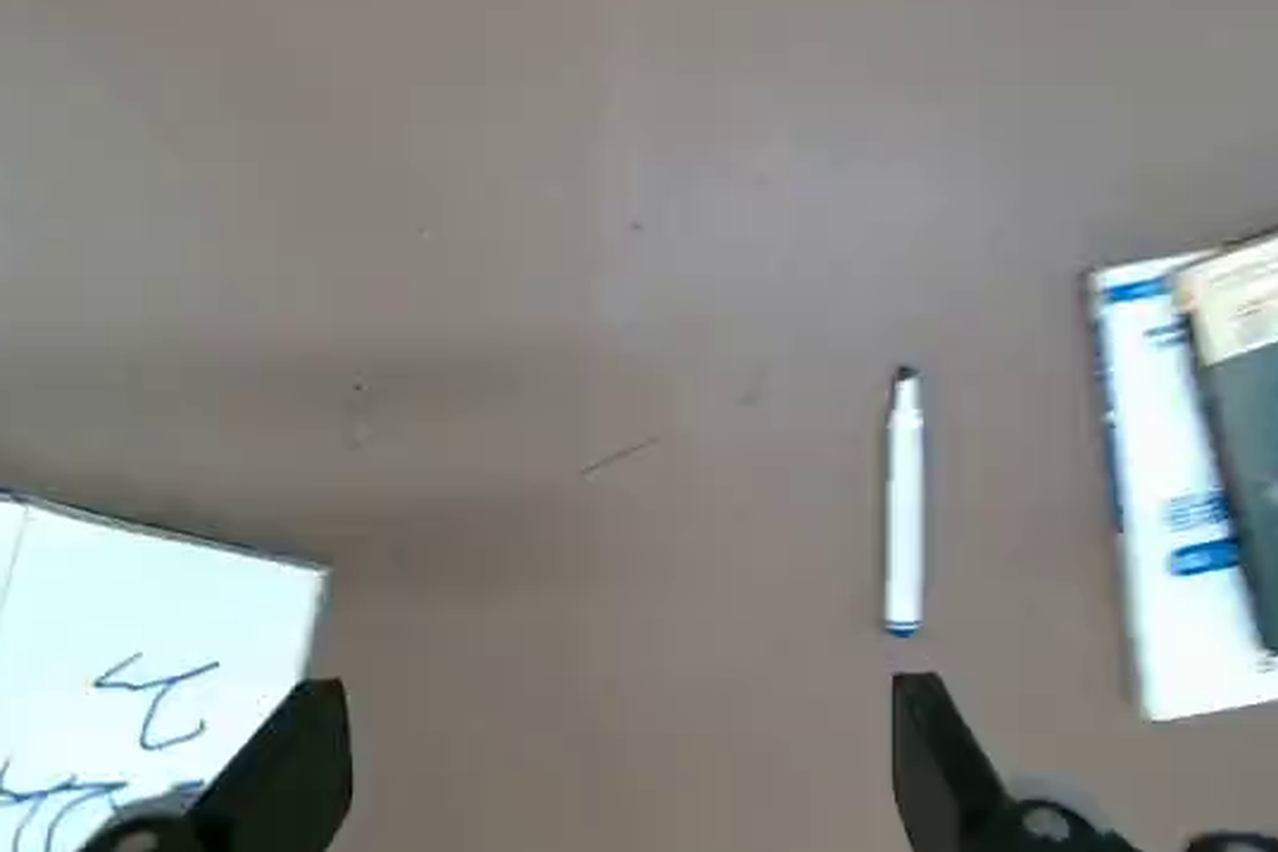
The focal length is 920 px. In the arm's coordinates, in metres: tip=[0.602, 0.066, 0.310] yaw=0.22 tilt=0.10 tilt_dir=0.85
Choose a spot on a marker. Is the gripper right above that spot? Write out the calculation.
Marker: pixel (905, 417)
Going straight down, the gripper lands at: (616, 431)
Error right in the image ~ 0.144 m
Error up in the image ~ 0.005 m
Image right, in the arm's axes = (cos(yaw), sin(yaw)) = (cos(0.22), sin(0.22)) = (0.976, 0.218)
Image up, in the arm's axes = (-sin(yaw), cos(yaw)) = (-0.218, 0.976)
Move = error right * image right + error up * image up = 0.144 * (0.976, 0.218) + 0.005 * (-0.218, 0.976) = (0.139, 0.036) m
New position = tip + move = (0.602, 0.066) + (0.139, 0.036) = (0.741, 0.102) m
Length of the move = sqrt(0.139**2 + 0.036**2) = 0.144 m
Lined up (within 0.02 m)? 0.144 >= 0.02, so no
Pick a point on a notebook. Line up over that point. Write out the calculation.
Notebook: pixel (101, 660)
Going straight down, the gripper lands at: (616, 431)
Error right in the image ~ -0.247 m
Error up in the image ~ -0.106 m
Image right, in the arm's axes = (cos(yaw), sin(yaw)) = (cos(0.22), sin(0.22)) = (0.976, 0.218)
Image up, in the arm's axes = (-sin(yaw), cos(yaw)) = (-0.218, 0.976)
Move = error right * image right + error up * image up = -0.247 * (0.976, 0.218) + (-0.106) * (-0.218, 0.976) = (-0.218, -0.157) m
New position = tip + move = (0.602, 0.066) + (-0.218, -0.157) = (0.384, -0.091) m
Length of the move = sqrt((-0.218)**2 + (-0.157)**2) = 0.269 m
Lined up before the move (within 0.02 m)? 0.269 >= 0.02, so no
